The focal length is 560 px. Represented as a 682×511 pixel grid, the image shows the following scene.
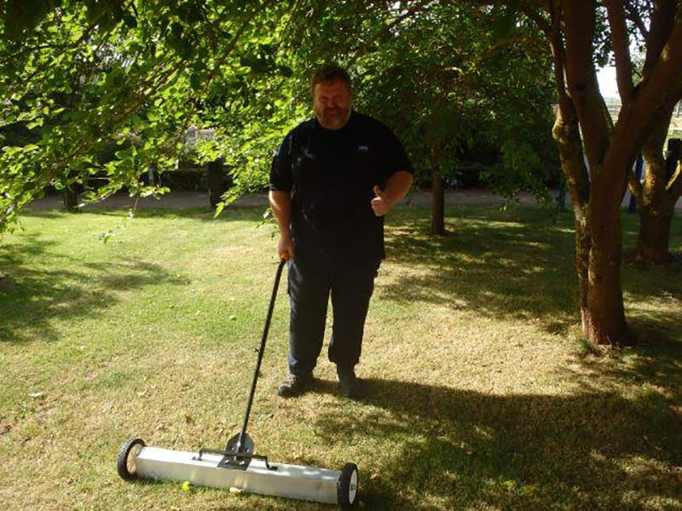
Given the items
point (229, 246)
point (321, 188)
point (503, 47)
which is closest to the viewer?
point (321, 188)

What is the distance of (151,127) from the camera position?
3303mm

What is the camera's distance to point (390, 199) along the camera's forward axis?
3.31m

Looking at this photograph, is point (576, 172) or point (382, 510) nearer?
point (382, 510)

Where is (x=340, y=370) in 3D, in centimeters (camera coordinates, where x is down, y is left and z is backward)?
(83, 0, -404)

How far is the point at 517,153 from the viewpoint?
5906 millimetres

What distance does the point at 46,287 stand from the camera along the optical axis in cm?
697

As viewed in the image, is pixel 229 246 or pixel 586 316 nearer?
pixel 586 316

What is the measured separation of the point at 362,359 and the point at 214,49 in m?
2.68

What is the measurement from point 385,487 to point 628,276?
5.24 meters

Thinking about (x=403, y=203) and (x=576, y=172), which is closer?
(x=576, y=172)

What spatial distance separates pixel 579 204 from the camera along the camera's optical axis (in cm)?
473

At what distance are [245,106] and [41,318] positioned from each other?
3606 millimetres

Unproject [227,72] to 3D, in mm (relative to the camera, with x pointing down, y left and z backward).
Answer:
(-1184, 737, -3656)

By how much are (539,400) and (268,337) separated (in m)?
2.40

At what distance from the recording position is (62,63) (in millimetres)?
3377

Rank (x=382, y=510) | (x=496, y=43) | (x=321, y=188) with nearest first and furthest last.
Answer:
(x=382, y=510)
(x=321, y=188)
(x=496, y=43)

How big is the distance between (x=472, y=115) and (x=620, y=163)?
3180mm

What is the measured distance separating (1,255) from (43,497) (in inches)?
265

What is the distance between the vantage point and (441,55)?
5777mm

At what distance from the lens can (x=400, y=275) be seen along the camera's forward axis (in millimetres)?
7344

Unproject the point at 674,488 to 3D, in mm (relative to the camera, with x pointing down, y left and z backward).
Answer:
(1242, -1777, -3008)

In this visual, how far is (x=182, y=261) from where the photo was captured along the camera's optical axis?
8211 mm
